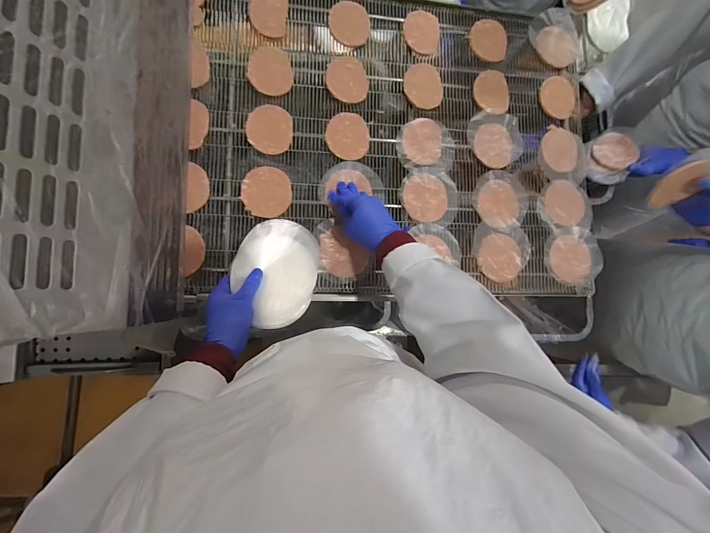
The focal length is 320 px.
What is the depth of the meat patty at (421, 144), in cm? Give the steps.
Endpoints: (421, 118), (421, 165)
Physical span ≈ 9.4 cm
Span in the image = 165 - 118 = 47 px
Depth = focal length · physical span / span in the image = 320 · 9.4 / 47 = 64.0 cm
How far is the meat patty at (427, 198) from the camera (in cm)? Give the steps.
Endpoints: (424, 173), (424, 222)
Physical span ≈ 9.6 cm
Span in the image = 222 - 173 = 49 px
Depth = focal length · physical span / span in the image = 320 · 9.6 / 49 = 62.7 cm
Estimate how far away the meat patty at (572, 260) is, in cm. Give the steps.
Endpoints: (569, 234), (569, 285)
Physical span ≈ 10.2 cm
Span in the image = 285 - 234 = 51 px
Depth = focal length · physical span / span in the image = 320 · 10.2 / 51 = 64.0 cm
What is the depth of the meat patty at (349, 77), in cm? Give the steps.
Endpoints: (346, 56), (346, 103)
Physical span ≈ 9.1 cm
Span in the image = 103 - 56 = 47 px
Depth = focal length · physical span / span in the image = 320 · 9.1 / 47 = 62.0 cm
